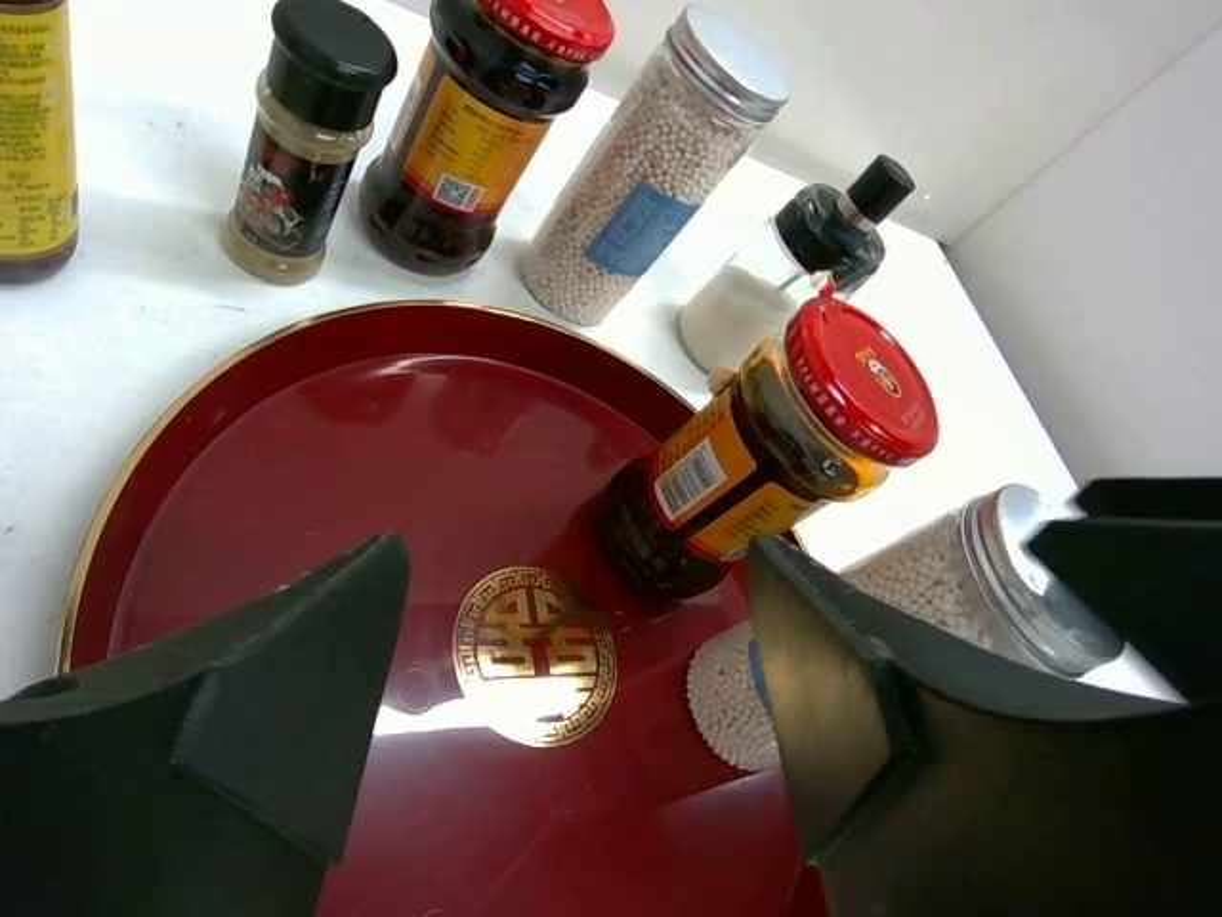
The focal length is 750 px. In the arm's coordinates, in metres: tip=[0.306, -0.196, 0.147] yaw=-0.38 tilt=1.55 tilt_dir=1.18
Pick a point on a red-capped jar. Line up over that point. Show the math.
Red-capped jar: at (825, 409)
Spot straight below the gripper: (363, 735)
Error right in the image ≈ 0.087 m
Error up in the image ≈ 0.079 m
Image right, in the arm's axes = (cos(yaw), sin(yaw)) = (cos(-0.38), sin(-0.38)) = (0.929, -0.371)
Image up, in the arm's axes = (-sin(yaw), cos(yaw)) = (0.371, 0.929)
Move = error right × image right + error up × image up = 0.087 × (0.929, -0.371) + 0.079 × (0.371, 0.929) = (0.110, 0.041) m
Target = tip + move = (0.306, -0.196) + (0.110, 0.041) = (0.416, -0.155) m
Length of the move = √(0.110² + 0.041²) = 0.117 m
Lined up before moving (within 0.02 m)? 0.117 ≥ 0.02, so no
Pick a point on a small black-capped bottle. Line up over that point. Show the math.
Small black-capped bottle: at (333, 62)
Spot straight below the gripper: (363, 735)
Error right in the image ≈ -0.080 m
Error up in the image ≈ 0.171 m
Image right, in the arm's axes = (cos(yaw), sin(yaw)) = (cos(-0.38), sin(-0.38)) = (0.929, -0.371)
Image up, in the arm's axes = (-sin(yaw), cos(yaw)) = (0.371, 0.929)
Move = error right × image right + error up × image up = -0.080 × (0.929, -0.371) + 0.171 × (0.371, 0.929) = (-0.011, 0.189) m
Target = tip + move = (0.306, -0.196) + (-0.011, 0.189) = (0.295, -0.007) m
Length of the move = √((-0.011)² + 0.189²) = 0.189 m
Lined up before moving (within 0.02 m)? 0.189 ≥ 0.02, so no
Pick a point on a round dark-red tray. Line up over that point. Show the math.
Round dark-red tray: at (461, 428)
Spot straight below the gripper: (363, 735)
Error right in the image ≈ 0.014 m
Error up in the image ≈ 0.132 m
Image right, in the arm's axes = (cos(yaw), sin(yaw)) = (cos(-0.38), sin(-0.38)) = (0.929, -0.371)
Image up, in the arm's axes = (-sin(yaw), cos(yaw)) = (0.371, 0.929)
Move = error right × image right + error up × image up = 0.014 × (0.929, -0.371) + 0.132 × (0.371, 0.929) = (0.062, 0.117) m
Target = tip + move = (0.306, -0.196) + (0.062, 0.117) = (0.368, -0.079) m
Length of the move = √(0.062² + 0.117²) = 0.132 m
Lined up before moving (within 0.02 m)? 0.132 ≥ 0.02, so no
